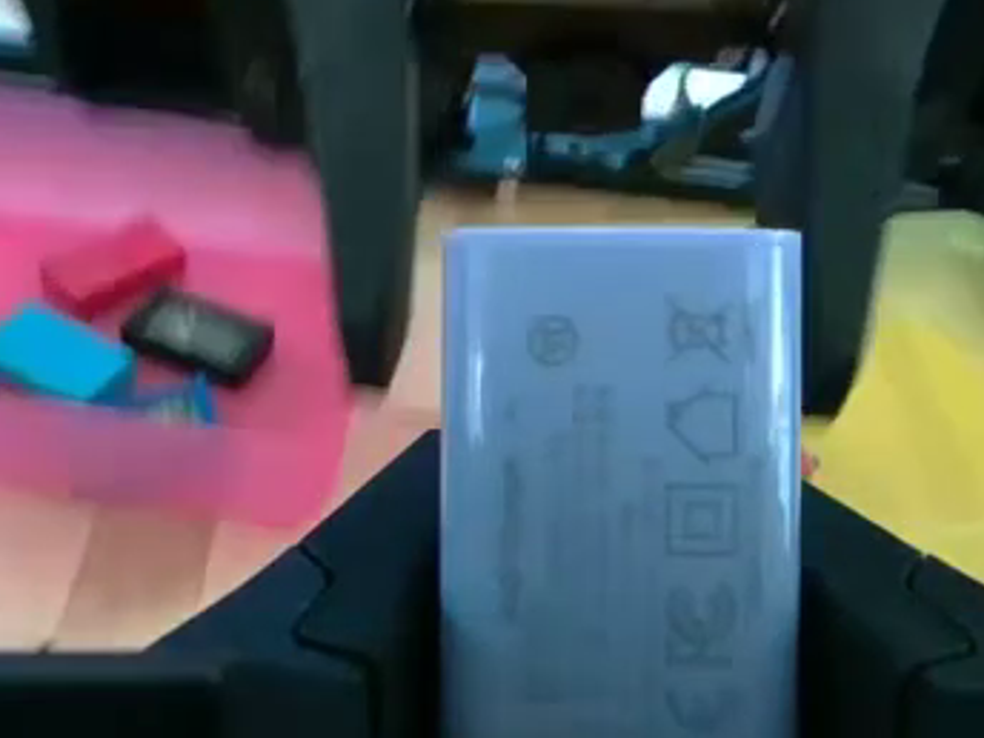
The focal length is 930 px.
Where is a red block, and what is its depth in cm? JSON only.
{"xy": [127, 261], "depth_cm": 45.3}
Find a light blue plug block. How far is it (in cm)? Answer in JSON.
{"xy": [44, 350], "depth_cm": 40.4}
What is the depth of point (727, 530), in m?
0.069
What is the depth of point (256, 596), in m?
0.066
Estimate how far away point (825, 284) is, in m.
0.092
